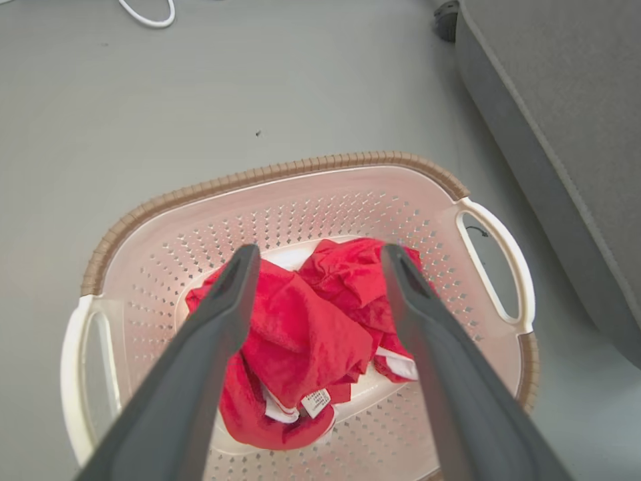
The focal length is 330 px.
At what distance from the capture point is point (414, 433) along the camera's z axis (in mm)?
252

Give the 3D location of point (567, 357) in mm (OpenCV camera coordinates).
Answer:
(312, 147, 395)

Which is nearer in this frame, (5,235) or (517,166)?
(5,235)

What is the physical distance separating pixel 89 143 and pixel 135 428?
44.1cm

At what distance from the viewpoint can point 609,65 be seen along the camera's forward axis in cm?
26.3

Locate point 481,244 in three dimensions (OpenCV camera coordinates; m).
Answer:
(0.215, 0.005, 0.425)

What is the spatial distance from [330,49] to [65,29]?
37.5 centimetres

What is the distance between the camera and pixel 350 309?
25.9 cm

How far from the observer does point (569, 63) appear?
0.968 feet

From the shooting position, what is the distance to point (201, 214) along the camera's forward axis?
0.818 feet

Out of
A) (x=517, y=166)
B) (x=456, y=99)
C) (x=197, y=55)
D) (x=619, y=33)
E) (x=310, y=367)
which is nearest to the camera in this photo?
(x=310, y=367)

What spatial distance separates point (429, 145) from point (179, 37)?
1.293 feet

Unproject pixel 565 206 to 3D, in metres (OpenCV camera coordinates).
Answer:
(0.269, -0.037, 0.342)

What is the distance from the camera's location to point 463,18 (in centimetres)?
40.6

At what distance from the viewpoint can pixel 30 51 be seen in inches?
16.31

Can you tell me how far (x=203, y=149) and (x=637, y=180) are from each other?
452mm

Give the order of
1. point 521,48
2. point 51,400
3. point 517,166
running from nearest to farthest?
point 51,400 < point 521,48 < point 517,166

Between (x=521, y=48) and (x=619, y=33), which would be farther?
(x=521, y=48)

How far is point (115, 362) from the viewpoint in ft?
0.681

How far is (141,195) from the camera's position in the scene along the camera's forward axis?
379 millimetres

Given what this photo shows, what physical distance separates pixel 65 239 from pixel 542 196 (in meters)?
0.541

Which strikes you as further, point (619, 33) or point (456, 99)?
point (456, 99)

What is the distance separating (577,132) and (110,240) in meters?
0.413
